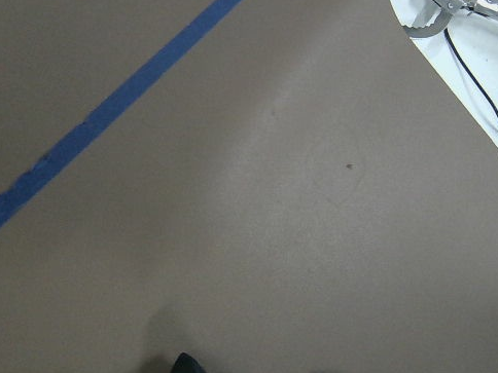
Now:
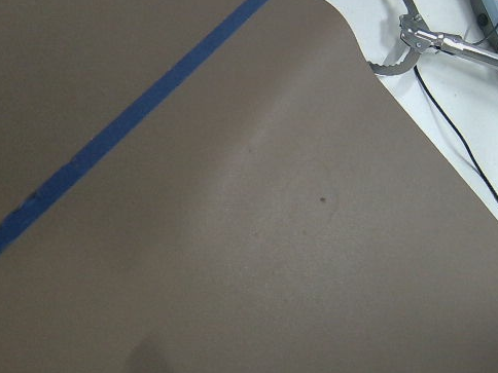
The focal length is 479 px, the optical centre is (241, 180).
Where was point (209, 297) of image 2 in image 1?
[229, 265]
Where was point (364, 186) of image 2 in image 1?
[393, 152]
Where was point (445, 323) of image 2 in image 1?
[473, 296]
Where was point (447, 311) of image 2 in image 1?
[476, 285]
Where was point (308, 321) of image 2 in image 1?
[331, 291]
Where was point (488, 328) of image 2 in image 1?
out of view
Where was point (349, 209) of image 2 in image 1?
[376, 176]
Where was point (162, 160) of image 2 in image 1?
[180, 122]
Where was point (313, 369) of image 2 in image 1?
[336, 341]
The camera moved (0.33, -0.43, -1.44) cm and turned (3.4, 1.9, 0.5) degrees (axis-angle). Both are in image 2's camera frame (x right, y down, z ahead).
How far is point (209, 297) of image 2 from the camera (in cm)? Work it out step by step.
Same point in image 1: (229, 265)
Lens distortion: small
With the camera's turn undone = (229, 265) rotated by (-3.4, -1.9, -0.5) degrees = (214, 295)
Disparity in x = 214 - 209 = 5 px, too small to triangulate
Estimated depth ≈ 25.5 cm
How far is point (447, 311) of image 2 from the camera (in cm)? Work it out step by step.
Same point in image 1: (476, 285)
Lens distortion: small
With the camera's turn undone = (476, 285) rotated by (-3.4, -1.9, -0.5) degrees = (461, 311)
Disparity in x = 461 - 447 = 14 px
Pixels from centre = 461 - 241 = 220 px
Depth = (focal length * move right - pixels from centre * move ahead) / disparity = (479 * 0.33 - 220 * (-1.44)) / 14 = (158.07 - (-316.8)) / 14 = 474.87 / 14 = 33.9 cm
